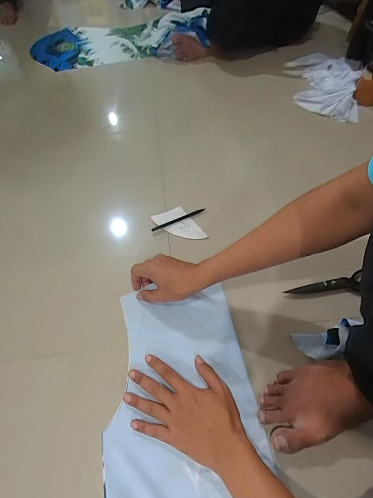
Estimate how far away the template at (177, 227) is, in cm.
64.5
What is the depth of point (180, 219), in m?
0.649
